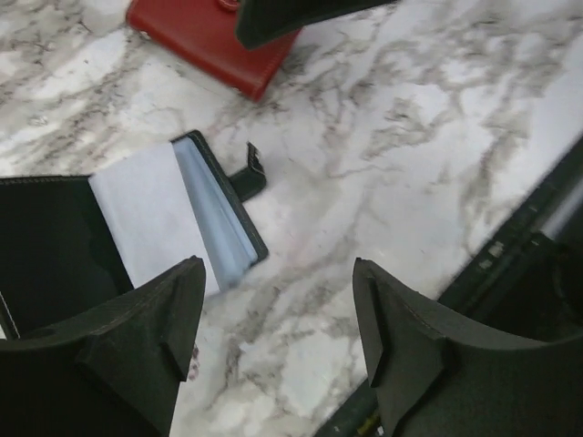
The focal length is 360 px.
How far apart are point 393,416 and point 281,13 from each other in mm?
160

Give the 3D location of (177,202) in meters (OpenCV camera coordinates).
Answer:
(-0.071, -0.012, 0.215)

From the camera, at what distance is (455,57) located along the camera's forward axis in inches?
12.26

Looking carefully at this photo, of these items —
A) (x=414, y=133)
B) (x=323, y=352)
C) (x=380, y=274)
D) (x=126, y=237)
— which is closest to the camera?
(x=380, y=274)

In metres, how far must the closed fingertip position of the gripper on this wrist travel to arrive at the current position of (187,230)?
0.088

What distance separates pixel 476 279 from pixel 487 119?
0.139 metres

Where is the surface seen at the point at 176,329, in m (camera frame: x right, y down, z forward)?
(-0.039, 0.035, 0.116)

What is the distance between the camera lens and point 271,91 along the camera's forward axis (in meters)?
0.271

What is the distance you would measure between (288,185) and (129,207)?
0.107 metres

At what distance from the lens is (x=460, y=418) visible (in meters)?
0.063

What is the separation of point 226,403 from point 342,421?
3.12 inches

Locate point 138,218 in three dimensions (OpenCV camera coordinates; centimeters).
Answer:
(-9.4, -0.3, 21.6)

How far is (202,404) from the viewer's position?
22.3cm

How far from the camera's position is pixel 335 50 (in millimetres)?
289

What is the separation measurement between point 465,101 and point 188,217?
0.824 feet

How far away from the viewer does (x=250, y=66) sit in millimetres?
247

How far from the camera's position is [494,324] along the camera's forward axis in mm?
266

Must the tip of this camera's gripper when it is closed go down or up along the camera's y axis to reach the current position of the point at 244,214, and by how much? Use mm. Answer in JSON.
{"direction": "up", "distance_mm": 25}

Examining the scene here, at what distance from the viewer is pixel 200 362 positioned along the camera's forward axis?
0.227 metres

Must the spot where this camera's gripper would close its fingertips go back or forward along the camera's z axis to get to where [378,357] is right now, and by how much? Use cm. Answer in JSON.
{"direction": "back", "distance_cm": 3.6}

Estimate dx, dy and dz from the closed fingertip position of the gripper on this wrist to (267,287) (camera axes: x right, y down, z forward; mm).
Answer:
(-12, 25, 95)

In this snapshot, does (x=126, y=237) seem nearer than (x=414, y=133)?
Yes

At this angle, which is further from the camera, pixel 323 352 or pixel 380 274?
pixel 323 352

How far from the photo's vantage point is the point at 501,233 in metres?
0.288

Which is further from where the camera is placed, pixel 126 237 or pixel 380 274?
pixel 126 237

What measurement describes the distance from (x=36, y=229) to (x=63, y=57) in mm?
138

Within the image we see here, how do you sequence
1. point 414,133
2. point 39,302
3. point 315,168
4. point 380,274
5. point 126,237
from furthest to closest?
point 414,133
point 315,168
point 126,237
point 39,302
point 380,274
